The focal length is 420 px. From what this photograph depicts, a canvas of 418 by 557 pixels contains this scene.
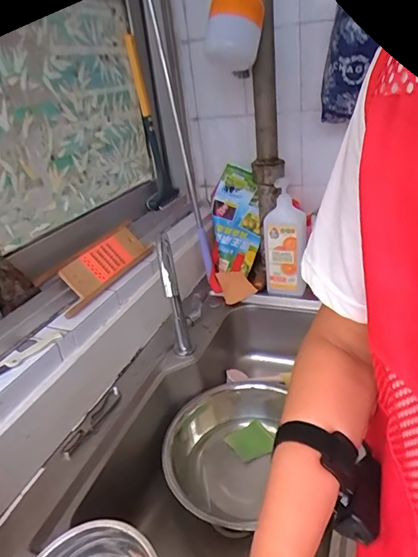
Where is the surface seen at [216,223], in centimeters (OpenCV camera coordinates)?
(2.2, -15.7, 122.1)

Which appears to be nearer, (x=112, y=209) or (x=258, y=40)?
(x=258, y=40)

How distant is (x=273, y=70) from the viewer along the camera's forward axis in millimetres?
1003

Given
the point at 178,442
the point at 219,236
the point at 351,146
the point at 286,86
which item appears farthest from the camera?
the point at 219,236

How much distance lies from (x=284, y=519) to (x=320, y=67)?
3.725ft

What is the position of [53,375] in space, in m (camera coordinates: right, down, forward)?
(-0.265, 0.166, 0.724)

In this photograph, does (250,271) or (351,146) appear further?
(250,271)

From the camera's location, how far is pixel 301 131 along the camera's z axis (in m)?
1.152

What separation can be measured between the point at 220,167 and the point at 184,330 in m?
0.671

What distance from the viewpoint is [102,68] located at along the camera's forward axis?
102.1 cm

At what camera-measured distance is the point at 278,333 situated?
3.746 feet

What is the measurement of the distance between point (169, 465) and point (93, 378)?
0.219 metres

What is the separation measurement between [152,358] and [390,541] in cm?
69.9

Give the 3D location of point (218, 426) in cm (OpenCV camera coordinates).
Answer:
(2.2, 33.7, 96.6)

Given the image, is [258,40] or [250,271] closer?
[258,40]

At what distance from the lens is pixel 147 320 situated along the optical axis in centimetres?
99.1

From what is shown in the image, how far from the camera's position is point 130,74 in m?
1.126

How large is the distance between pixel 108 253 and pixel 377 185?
743 mm

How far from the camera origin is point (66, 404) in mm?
756

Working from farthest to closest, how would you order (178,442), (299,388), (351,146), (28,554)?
(178,442), (28,554), (299,388), (351,146)

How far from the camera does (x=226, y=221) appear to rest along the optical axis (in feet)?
3.998

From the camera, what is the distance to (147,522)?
81.3 cm

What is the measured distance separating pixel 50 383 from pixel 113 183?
56.4 cm
